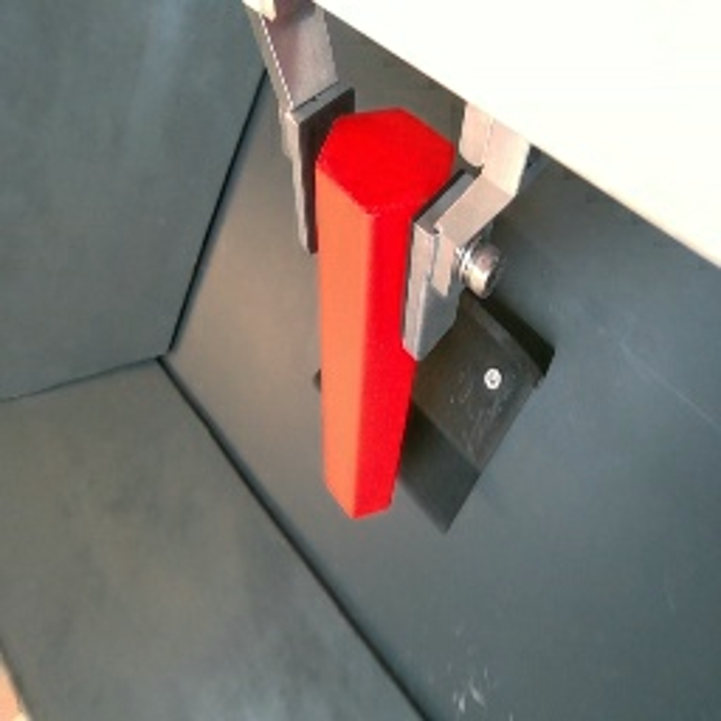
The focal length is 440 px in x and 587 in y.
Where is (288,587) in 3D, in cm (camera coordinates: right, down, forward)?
(-5.3, 14.2, 36.5)

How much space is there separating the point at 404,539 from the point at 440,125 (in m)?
0.225

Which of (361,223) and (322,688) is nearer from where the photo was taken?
(361,223)

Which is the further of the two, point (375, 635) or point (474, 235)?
point (375, 635)

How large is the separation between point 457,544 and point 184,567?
8.91 inches

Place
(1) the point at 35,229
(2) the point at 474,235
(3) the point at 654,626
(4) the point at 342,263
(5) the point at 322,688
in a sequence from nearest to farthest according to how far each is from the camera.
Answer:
1. (2) the point at 474,235
2. (4) the point at 342,263
3. (3) the point at 654,626
4. (5) the point at 322,688
5. (1) the point at 35,229

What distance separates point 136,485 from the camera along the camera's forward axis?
15.50 inches

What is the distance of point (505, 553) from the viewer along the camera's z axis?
0.299 meters

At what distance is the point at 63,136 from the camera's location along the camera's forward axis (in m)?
0.340

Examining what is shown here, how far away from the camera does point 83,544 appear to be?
1.231 ft

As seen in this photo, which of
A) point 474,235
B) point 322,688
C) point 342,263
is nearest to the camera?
point 474,235

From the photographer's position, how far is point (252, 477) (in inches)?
15.82

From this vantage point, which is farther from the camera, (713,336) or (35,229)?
(35,229)

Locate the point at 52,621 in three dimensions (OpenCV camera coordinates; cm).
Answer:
(-24.4, 15.9, 35.4)

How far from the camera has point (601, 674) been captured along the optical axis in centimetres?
27.8

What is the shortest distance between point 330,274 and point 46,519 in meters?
0.377

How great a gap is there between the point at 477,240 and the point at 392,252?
1.14 inches

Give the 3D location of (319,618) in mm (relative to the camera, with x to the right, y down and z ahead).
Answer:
(-27, 158, 357)

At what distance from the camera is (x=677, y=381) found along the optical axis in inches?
9.62

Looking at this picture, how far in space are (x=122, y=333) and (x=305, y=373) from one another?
0.190 m

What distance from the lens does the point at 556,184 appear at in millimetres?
263

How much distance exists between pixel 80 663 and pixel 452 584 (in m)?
0.294

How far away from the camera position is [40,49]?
1.036 feet
